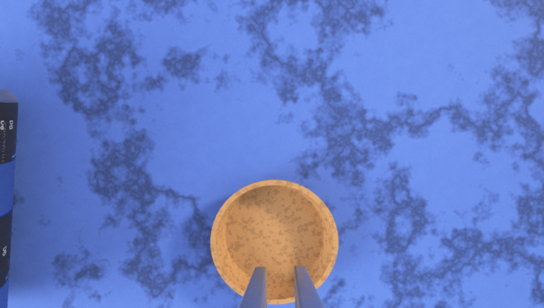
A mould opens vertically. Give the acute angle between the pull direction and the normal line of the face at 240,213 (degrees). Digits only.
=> 0
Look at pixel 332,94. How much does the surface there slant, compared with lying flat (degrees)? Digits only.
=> 0
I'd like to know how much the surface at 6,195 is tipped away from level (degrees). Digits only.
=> 74
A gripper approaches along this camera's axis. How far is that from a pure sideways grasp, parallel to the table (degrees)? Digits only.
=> 85
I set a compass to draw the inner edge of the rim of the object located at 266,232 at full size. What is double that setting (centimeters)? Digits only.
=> 6
